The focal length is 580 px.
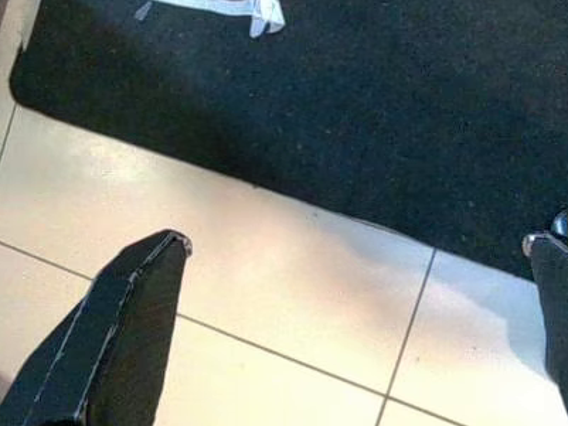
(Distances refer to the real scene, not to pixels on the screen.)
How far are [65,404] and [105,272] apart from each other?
0.028m

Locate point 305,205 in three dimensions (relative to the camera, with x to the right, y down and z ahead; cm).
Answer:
(2.6, -1.0, 68.2)

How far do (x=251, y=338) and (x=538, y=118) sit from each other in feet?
1.382

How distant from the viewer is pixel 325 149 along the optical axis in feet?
2.189

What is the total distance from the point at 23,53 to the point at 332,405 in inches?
23.77

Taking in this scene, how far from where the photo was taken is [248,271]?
71.0cm

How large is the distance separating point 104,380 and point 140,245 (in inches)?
1.42

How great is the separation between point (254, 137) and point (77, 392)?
62.9cm

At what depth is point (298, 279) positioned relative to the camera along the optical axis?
0.694 m

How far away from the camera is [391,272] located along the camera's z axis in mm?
664

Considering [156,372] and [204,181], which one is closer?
[156,372]

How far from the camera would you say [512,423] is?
0.640 m

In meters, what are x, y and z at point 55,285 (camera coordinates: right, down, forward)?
(-0.297, 0.093, 0.781)

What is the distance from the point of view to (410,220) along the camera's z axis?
0.648 m

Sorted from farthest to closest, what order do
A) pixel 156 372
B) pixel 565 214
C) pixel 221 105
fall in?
1. pixel 221 105
2. pixel 565 214
3. pixel 156 372

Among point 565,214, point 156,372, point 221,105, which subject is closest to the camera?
point 156,372

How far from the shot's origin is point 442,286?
65.1 centimetres

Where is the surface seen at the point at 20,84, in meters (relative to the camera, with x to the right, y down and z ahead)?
(-0.350, -0.173, 0.780)

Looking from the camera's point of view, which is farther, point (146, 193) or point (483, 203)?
point (146, 193)

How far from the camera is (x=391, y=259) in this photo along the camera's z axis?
66.3 centimetres

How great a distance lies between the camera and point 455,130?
62.8 centimetres

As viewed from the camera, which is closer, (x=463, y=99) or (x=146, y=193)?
(x=463, y=99)

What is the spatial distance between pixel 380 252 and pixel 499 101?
0.709 ft
